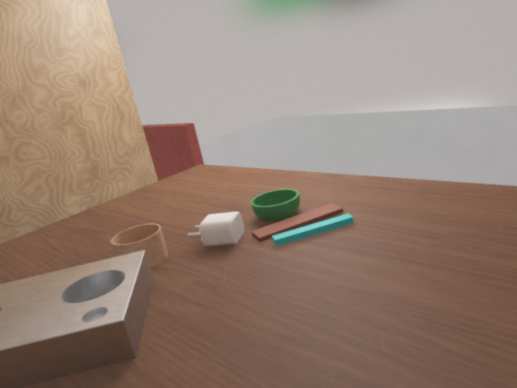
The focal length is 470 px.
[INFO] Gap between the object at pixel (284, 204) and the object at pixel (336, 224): 4.4 centimetres
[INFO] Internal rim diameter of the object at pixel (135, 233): 4.5 centimetres
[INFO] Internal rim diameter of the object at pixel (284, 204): 4.7 centimetres
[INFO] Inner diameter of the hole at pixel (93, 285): 4.8 centimetres
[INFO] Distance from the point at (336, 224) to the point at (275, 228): 5.9 centimetres
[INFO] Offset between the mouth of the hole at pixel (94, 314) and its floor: 0.3 centimetres
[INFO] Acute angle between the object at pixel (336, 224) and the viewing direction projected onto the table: 80 deg
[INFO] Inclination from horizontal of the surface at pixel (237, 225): 90 deg
